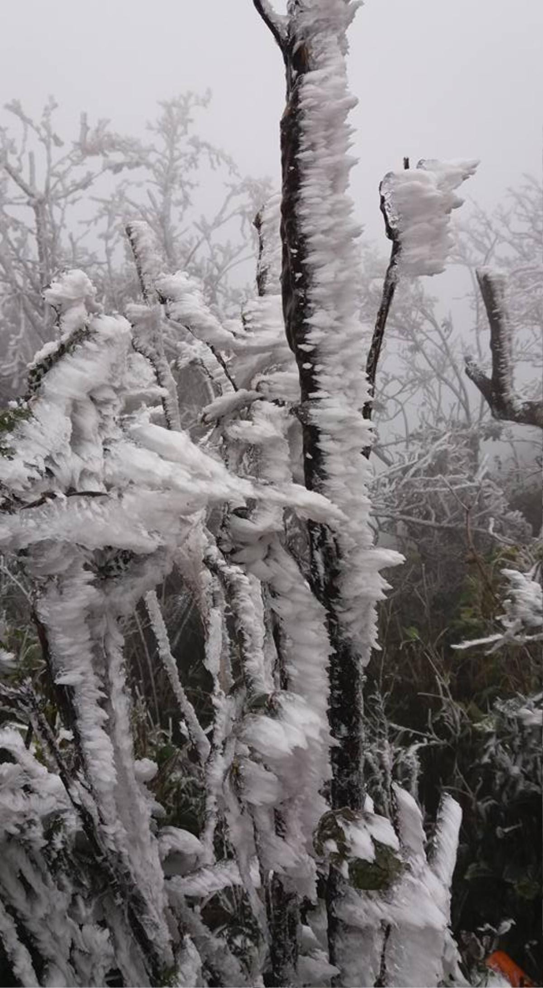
So how far away from us is point column 89, row 717 in this picture? I need it in millimeters. Approximately 708 mm
How far is the thick ice crust on branch near column 424, row 212 from me, looking through this camera? I need it in millimeters. Approximately 712 mm
Would you say point column 180, row 300 is behind point column 36, row 415, depth-wise, from the camera's view? Yes
How much distance separates the camera from point column 325, row 230? I need it in millimeters. Approximately 647 mm
Not the pixel distance, the real one: how far is the thick ice crust on branch near column 424, row 212 from point column 89, row 717? I need it in millimeters. Approximately 610 mm
Estimate the true distance between point column 325, row 230 and point column 36, row 415. I need it in millimeters. Approximately 310 mm
